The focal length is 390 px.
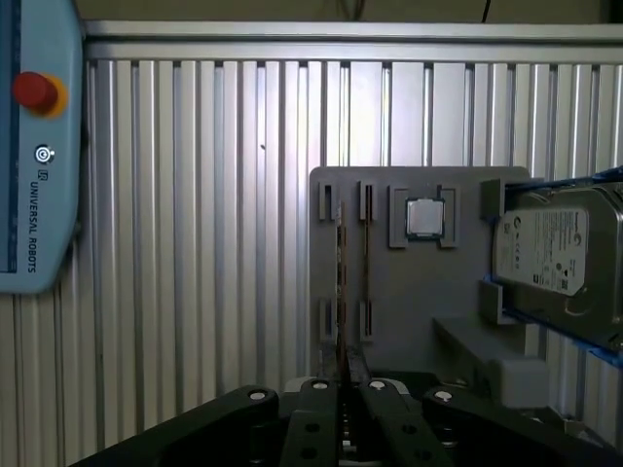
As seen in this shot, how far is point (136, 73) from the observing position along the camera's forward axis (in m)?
0.364

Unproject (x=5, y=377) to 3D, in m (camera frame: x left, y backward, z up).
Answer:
(0.306, -0.379, -0.139)

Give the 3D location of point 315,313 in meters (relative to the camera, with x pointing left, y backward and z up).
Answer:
(-0.003, -0.365, -0.072)

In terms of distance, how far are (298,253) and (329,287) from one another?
4.4cm

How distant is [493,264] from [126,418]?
0.387 meters

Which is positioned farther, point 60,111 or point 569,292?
point 60,111

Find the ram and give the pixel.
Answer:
[340,282]

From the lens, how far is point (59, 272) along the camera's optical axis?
1.218 ft

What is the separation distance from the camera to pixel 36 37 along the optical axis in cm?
32.1

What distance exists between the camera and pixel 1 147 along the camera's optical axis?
0.326 metres

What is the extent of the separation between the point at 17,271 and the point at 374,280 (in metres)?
0.320

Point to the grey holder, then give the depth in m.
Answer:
[409,293], 0.363 m

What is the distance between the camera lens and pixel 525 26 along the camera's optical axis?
13.94 inches

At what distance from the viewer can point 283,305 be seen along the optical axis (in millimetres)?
372

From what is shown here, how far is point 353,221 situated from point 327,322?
96mm

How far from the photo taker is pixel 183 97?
1.188 ft

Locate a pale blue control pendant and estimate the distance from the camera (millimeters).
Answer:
(39,157), 327 millimeters

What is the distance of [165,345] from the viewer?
0.375 meters

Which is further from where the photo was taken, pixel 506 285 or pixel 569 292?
pixel 506 285

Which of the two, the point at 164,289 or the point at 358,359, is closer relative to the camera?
the point at 358,359
